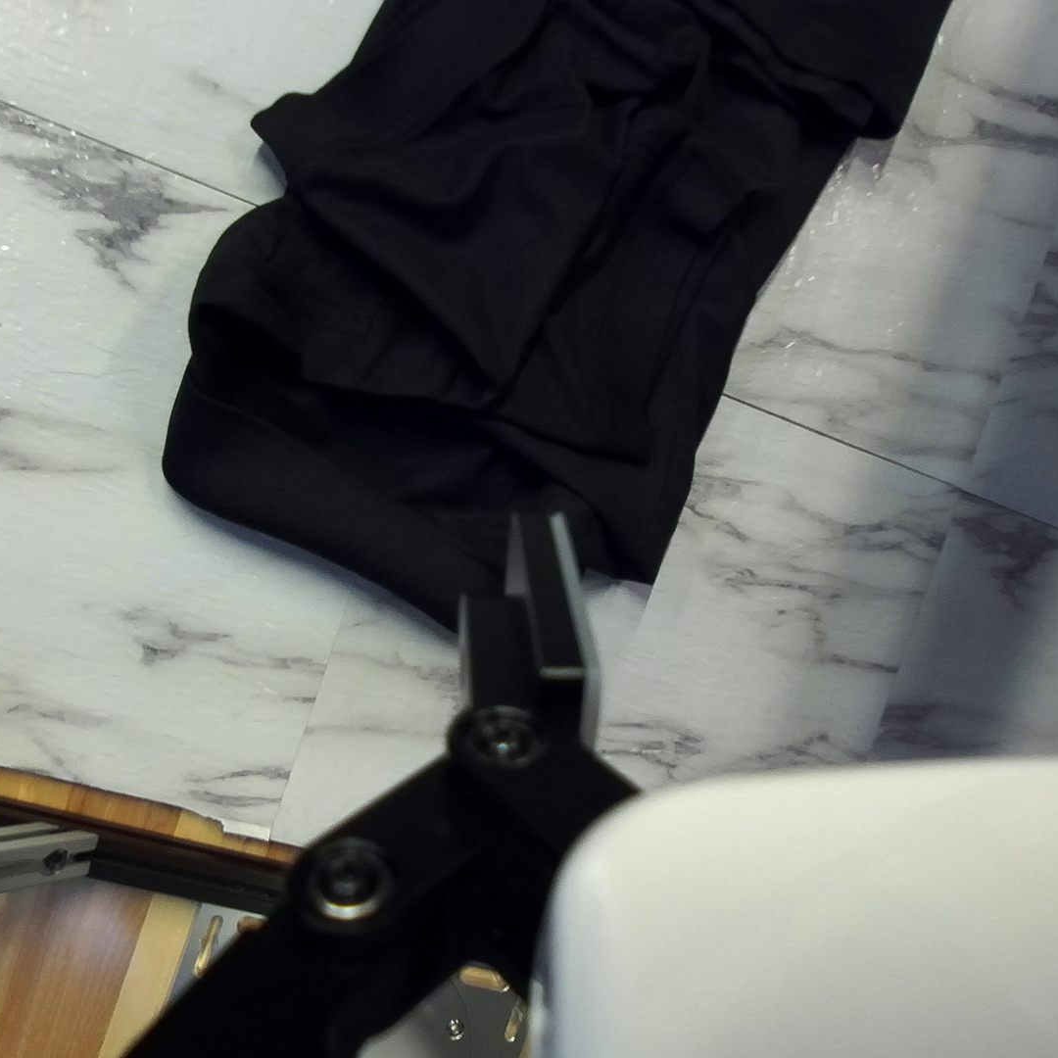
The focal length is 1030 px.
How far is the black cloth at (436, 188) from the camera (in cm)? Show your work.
Physical size ≈ 24.2 cm
Endpoints: (269, 108), (738, 333)
Apparent size = √((738 − 269)² + (333 − 108)²) = 520 px
Distance = focal length × physical size ÷ apparent size = 1030 × 24.2 ÷ 520 = 47.9 cm
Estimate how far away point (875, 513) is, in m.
0.556
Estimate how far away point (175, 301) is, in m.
0.451
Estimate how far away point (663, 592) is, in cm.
52.9
